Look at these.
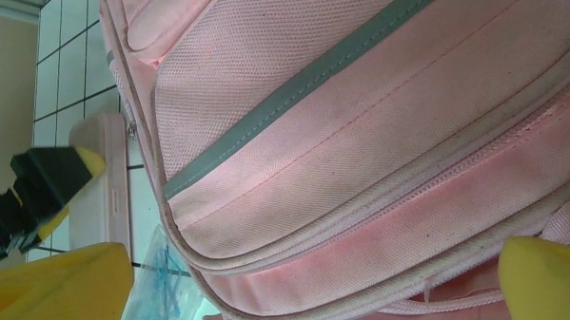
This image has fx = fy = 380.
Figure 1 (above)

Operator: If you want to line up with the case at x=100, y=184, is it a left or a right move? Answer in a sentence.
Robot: To grasp the case at x=100, y=184, the jaws have to slide left.
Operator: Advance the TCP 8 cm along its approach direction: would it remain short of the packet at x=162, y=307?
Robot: Yes.
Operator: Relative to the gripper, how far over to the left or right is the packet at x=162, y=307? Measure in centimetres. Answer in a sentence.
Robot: The off-center distance of the packet at x=162, y=307 from the gripper centerline is 13.5 cm left.
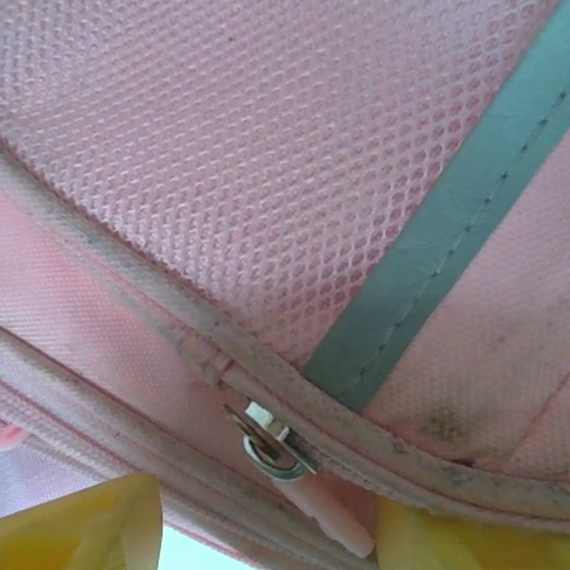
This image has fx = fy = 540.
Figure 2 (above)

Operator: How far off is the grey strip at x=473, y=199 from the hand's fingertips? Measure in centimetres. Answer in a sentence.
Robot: The separation between the fingertips and the grey strip at x=473, y=199 measures 5.9 cm.
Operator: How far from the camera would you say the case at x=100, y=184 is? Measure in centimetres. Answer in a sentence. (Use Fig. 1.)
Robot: The estimated depth of the case at x=100, y=184 from the camera is 39.5 cm.
